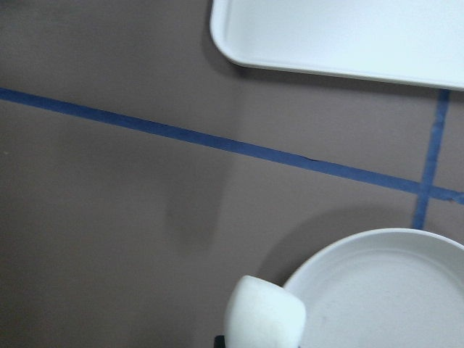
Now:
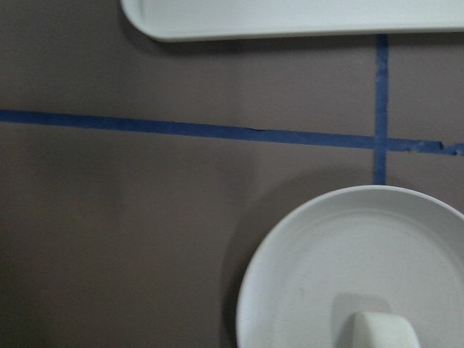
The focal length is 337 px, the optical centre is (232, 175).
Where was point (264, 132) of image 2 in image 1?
[316, 162]
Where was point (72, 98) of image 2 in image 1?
[145, 103]
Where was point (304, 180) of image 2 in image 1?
[347, 213]
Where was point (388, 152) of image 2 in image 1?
[430, 199]
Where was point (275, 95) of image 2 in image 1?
[332, 129]
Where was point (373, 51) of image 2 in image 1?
[434, 103]
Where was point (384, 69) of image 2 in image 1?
[441, 121]
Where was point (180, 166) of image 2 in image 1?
[234, 181]
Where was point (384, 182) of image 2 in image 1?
[422, 226]
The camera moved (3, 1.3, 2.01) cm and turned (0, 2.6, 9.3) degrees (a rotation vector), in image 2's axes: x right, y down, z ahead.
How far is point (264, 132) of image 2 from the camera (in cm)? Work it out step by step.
Match in image 1: (316, 162)
Lens distortion: small
With the camera's turn undone = (316, 162) rotated by (0, -2.6, -9.3) degrees = (297, 150)
Parallax in x = 297 − 264 = 33 px
Pixels from centre = 297 − 232 = 65 px
Depth = (focal length × move right − pixels from centre × move ahead) ÷ parallax = (337 × 3 − 65 × 2.01) ÷ 33 = (1011 − 130.65) ÷ 33 = 880.35 ÷ 33 = 26.7 cm
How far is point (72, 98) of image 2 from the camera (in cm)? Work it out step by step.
Match in image 1: (145, 103)
Lens distortion: small
With the camera's turn undone = (145, 103) rotated by (0, -2.6, -9.3) degrees = (118, 118)
Parallax in x = 118 − 72 = 46 px
Pixels from centre = 118 − 232 = -114 px
Depth = (focal length × move right − pixels from centre × move ahead) ÷ parallax = (337 × 3 − (-114) × 2.01) ÷ 46 = (1011 − (-229.14)) ÷ 46 = 1240.14 ÷ 46 = 27.0 cm
